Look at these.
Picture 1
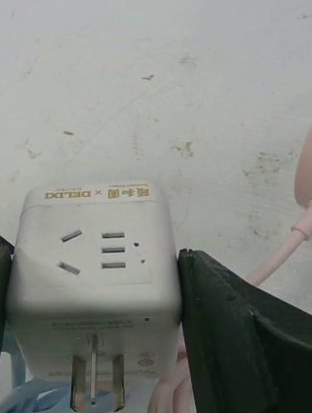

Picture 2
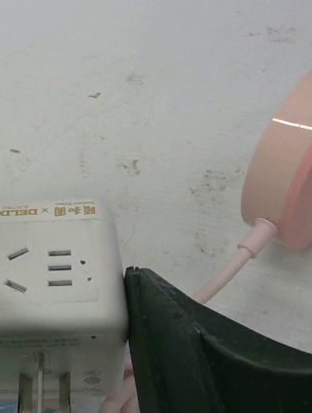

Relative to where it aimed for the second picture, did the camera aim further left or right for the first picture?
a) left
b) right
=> a
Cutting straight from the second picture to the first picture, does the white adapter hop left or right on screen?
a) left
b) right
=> b
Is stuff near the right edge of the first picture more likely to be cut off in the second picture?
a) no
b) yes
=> a
